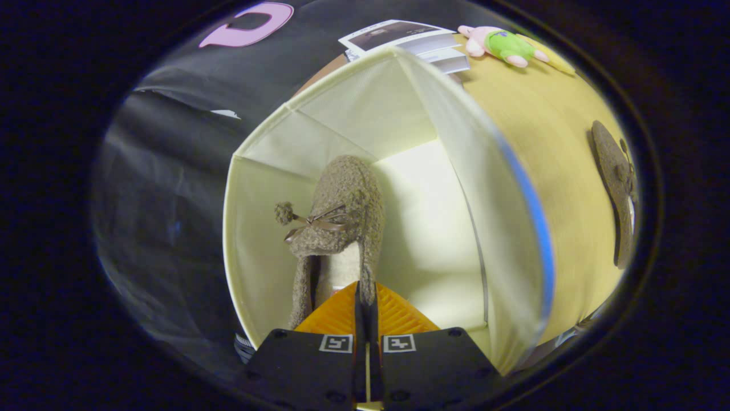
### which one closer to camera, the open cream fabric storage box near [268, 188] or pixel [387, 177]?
The open cream fabric storage box near [268, 188]

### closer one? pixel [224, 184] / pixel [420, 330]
Pixel [420, 330]

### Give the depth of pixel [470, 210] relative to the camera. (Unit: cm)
Roughly 17.7 centimeters

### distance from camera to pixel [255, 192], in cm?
Roughly 16.4 centimeters

